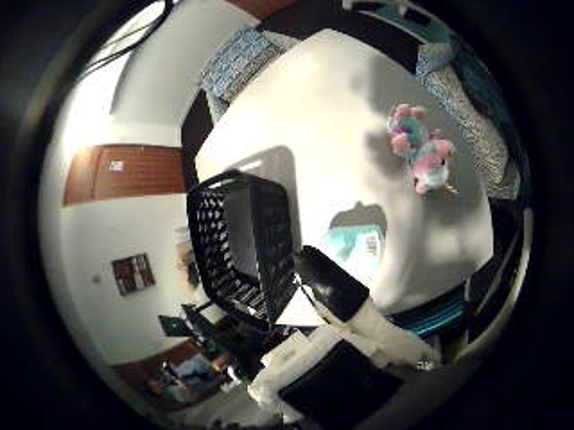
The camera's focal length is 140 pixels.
Depth to the surface at (359, 206), please.
=> About 24.4 cm.
What distance separates the surface at (257, 289) from the camera?
=> 39.6 cm.
What is the depth value of the surface at (264, 126)?
=> Looks like 34.7 cm.
Using depth, how far is the surface at (289, 113) from the surface at (365, 264)?
=> Estimated: 37.2 cm.
Which one's further back, the surface at (171, 194) or the surface at (289, 113)?
=> I'd go with the surface at (171, 194).
Is the surface at (365, 264) nearer the camera than the surface at (176, 147), or is it the reverse?
=> The surface at (365, 264) is the nearer one.
From the surface at (171, 194), how far is the surface at (359, 206)?
=> Best guess: 314.7 cm.
